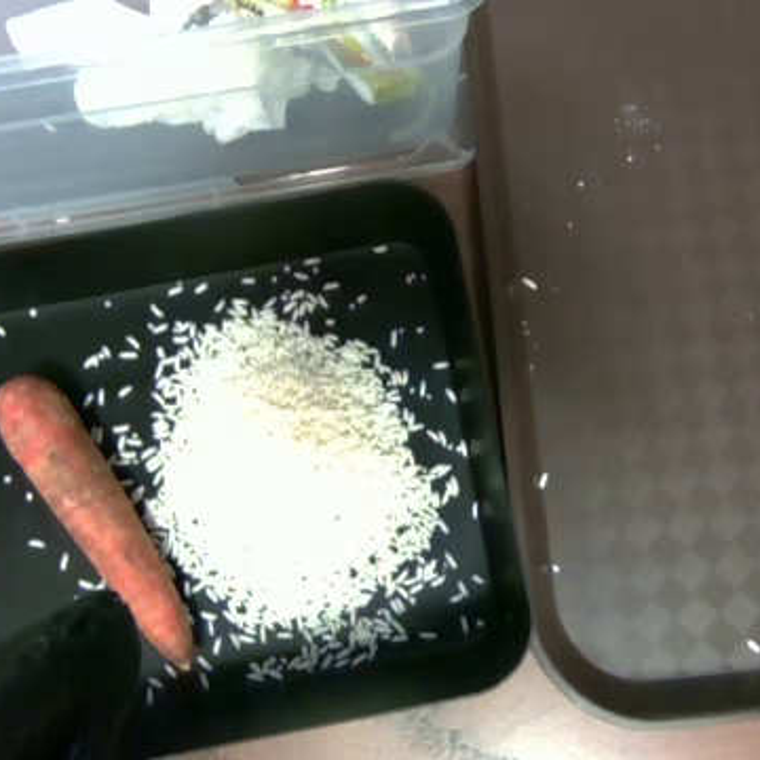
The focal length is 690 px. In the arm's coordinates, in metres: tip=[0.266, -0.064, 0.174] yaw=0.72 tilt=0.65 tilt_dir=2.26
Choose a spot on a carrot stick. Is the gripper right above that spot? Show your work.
Carrot stick: pixel (89, 518)
Going straight down, the gripper lands at: (435, 555)
Offset right in the image ≈ -0.128 m
Offset up in the image ≈ 0.014 m
Image right, in the arm's axes = (cos(yaw), sin(yaw)) = (cos(0.72), sin(0.72)) = (0.752, 0.659)
Image up, in the arm's axes = (-sin(yaw), cos(yaw)) = (-0.659, 0.752)
Move = offset right · image right + offset up · image up = -0.128 · (0.752, 0.659) + 0.014 · (-0.659, 0.752) = (-0.105, -0.074) m
Target = tip + move = (0.266, -0.064) + (-0.105, -0.074) = (0.161, -0.138) m
Length of the move = √((-0.105)² + (-0.074)²) = 0.128 m
Lined up (within 0.02 m)? 0.128 ≥ 0.02, so no
